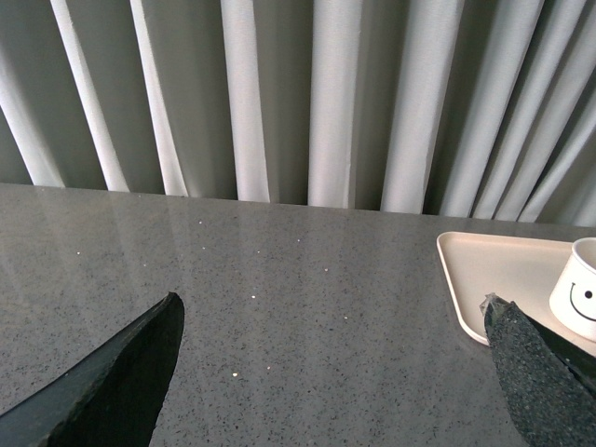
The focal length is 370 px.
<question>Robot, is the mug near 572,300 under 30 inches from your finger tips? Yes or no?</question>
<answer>Yes</answer>
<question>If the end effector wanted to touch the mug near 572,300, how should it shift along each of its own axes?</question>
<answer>11.7 inches to the right, 8.0 inches down and 9.3 inches forward</answer>
